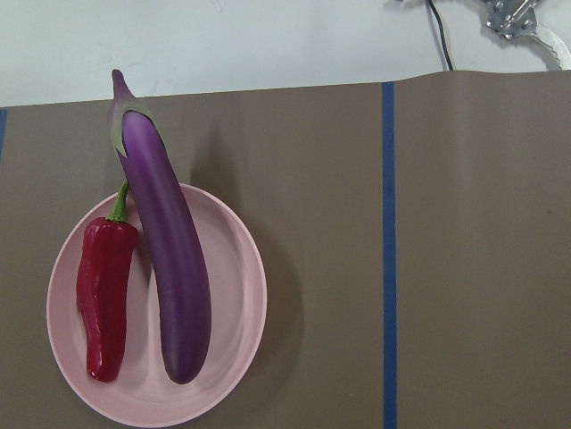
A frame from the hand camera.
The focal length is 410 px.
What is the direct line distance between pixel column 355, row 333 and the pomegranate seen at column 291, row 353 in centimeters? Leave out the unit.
not in view

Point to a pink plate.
column 241, row 295

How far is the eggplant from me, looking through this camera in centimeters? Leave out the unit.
30.0

